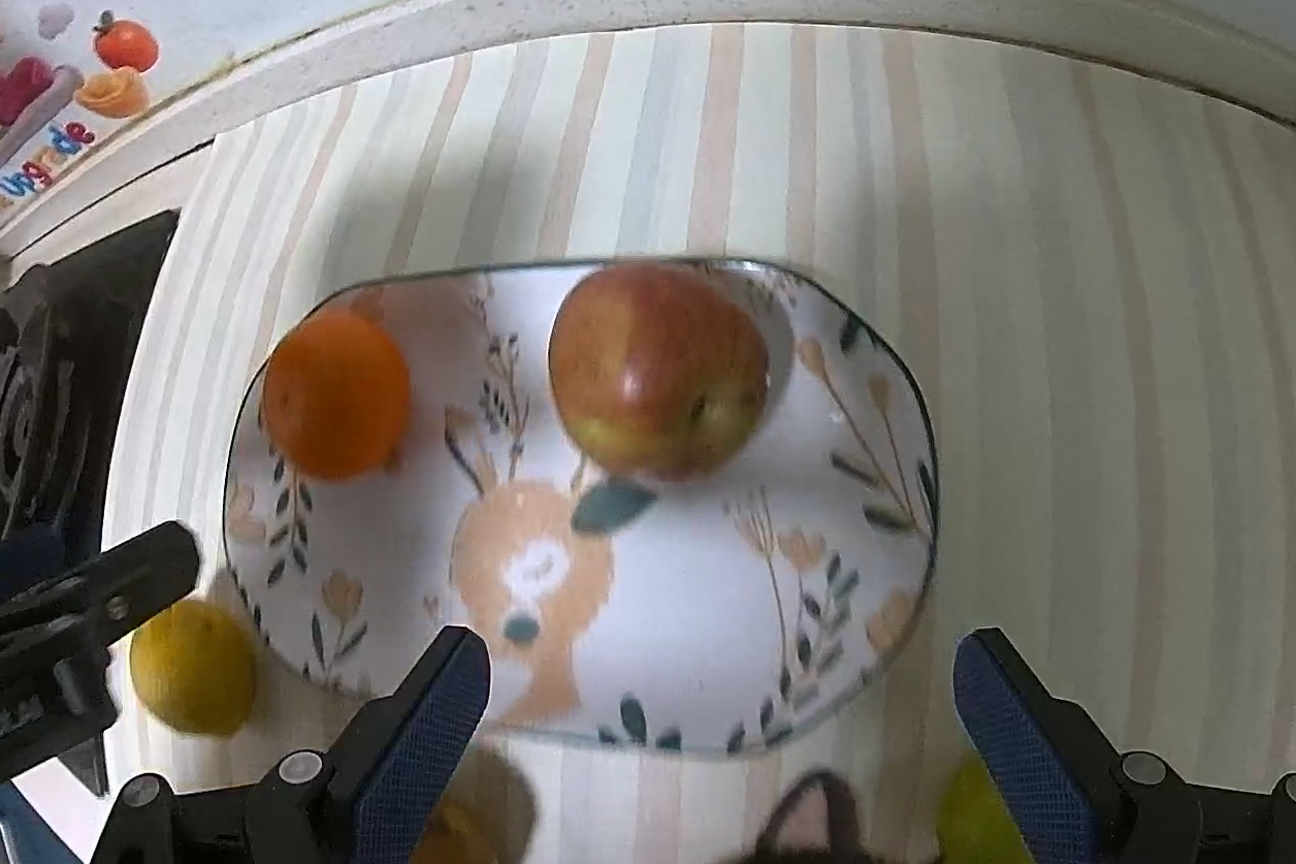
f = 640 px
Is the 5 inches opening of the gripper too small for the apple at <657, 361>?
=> No
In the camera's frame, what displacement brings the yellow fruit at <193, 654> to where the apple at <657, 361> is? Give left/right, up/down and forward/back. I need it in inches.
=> 7.9 inches to the right, then 4.1 inches up, then 1.0 inches back
